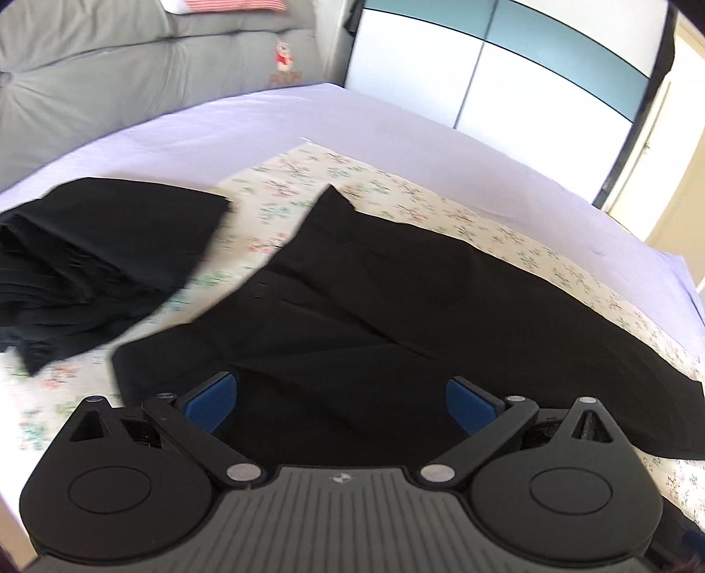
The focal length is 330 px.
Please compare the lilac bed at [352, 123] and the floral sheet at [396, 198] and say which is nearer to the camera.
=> floral sheet
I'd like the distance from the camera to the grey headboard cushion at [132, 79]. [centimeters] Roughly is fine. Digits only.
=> 47
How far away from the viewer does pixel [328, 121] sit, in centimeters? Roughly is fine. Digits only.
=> 73
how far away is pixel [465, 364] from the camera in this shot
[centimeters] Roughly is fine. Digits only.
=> 30
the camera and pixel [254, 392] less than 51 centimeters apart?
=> Yes
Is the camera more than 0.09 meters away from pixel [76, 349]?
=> Yes
